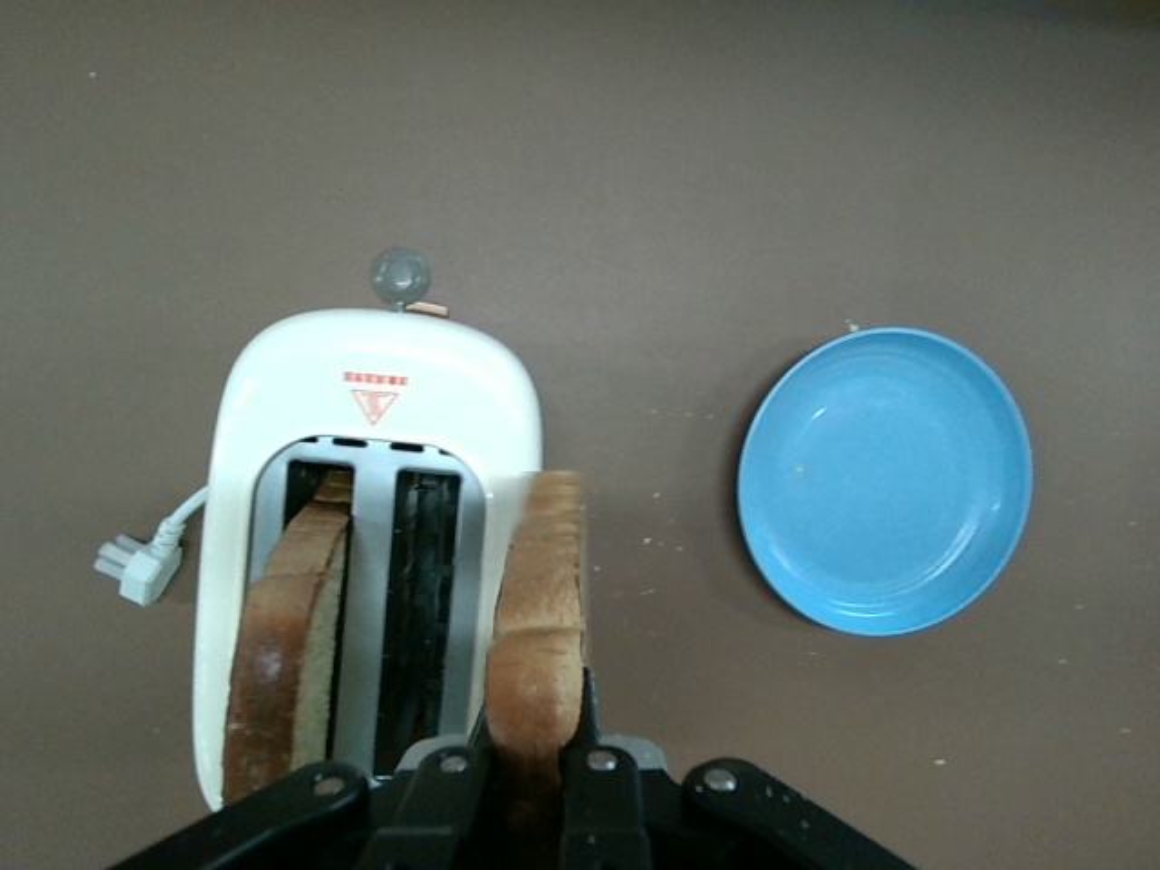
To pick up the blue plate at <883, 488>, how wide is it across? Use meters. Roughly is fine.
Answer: Maybe 0.19 m.
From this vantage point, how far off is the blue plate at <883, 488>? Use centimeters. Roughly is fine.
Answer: 46 cm or so.
